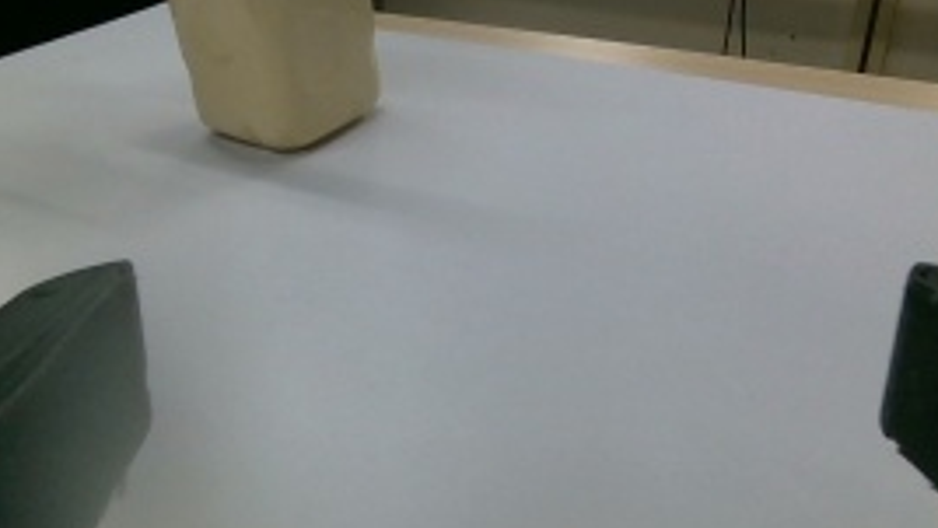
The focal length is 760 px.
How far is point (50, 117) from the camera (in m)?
0.461
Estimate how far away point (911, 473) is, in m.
0.191
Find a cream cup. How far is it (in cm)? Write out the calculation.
Position in the image: (267, 26)
Edge pixels: (180, 38), (371, 13)
Size in the image = √((371 − 180)² + (38 − 13)²) = 193 px
Physical size ≈ 9.5 cm
Distance = focal length × physical size / size in the image = 760 × 9.5 / 193 = 37.4 cm
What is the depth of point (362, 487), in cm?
20.2
